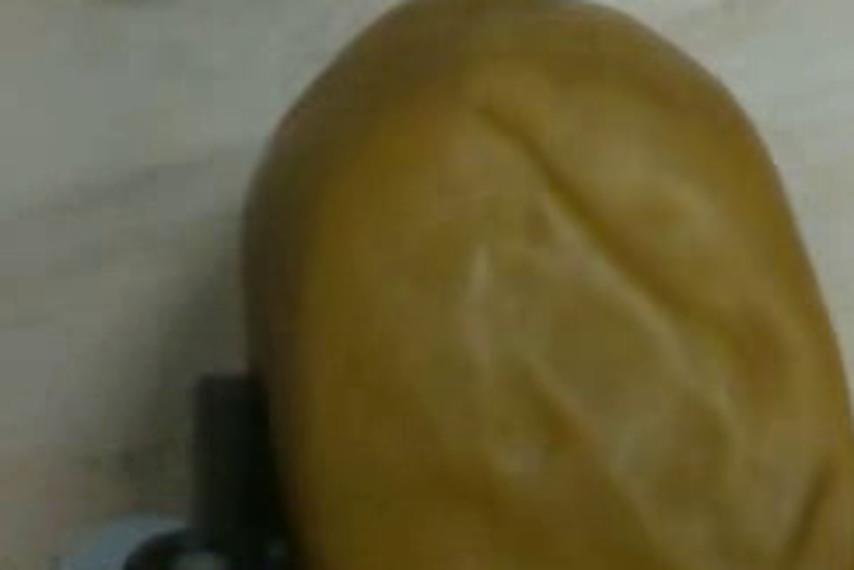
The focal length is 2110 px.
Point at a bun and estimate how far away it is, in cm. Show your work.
Location: (551, 386)
Endpoints: (285, 484), (837, 343)
Size in pixels = √((837 - 285)² + (484 - 343)²) = 570 px
Actual size ≈ 3.9 cm
Depth = focal length × actual size / size in pixels = 2110 × 3.9 / 570 = 14.4 cm
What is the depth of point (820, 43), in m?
0.21
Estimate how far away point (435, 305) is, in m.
0.14
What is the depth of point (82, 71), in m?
0.21
